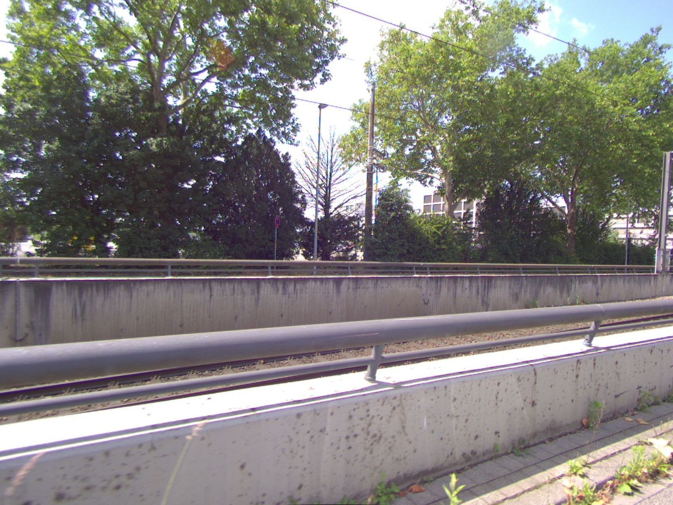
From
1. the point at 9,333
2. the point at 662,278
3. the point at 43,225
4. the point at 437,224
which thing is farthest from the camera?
the point at 437,224

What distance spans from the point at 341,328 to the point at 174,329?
162 inches

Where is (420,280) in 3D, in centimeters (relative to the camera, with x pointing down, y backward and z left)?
(84, -1287, -262)

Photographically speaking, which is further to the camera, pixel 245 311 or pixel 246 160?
pixel 246 160

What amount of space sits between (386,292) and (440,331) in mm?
1898

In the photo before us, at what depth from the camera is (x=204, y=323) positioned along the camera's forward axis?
31.2ft

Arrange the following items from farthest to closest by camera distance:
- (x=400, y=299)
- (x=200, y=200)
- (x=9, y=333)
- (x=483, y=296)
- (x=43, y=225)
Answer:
(x=200, y=200) > (x=43, y=225) > (x=483, y=296) > (x=400, y=299) > (x=9, y=333)

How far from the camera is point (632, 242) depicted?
41862 mm

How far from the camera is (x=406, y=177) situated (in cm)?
3186

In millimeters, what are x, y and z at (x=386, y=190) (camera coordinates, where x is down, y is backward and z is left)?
(-3587, -25116, -3066)

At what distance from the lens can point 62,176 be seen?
1660cm

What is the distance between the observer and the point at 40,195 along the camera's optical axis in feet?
54.9

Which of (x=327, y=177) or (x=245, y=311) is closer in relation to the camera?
(x=245, y=311)

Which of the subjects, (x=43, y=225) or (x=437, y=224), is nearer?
(x=43, y=225)

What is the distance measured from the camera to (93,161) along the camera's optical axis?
17.8m

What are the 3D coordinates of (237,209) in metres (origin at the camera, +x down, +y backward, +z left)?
(-2.09, -21.02, 5.04)

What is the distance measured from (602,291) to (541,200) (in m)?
16.4

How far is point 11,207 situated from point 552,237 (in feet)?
120

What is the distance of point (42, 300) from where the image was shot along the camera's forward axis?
7989mm

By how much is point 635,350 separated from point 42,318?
947cm

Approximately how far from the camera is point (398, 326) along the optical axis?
11414 millimetres

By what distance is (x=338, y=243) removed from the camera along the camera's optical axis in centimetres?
2552

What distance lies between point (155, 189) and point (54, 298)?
38.6 ft
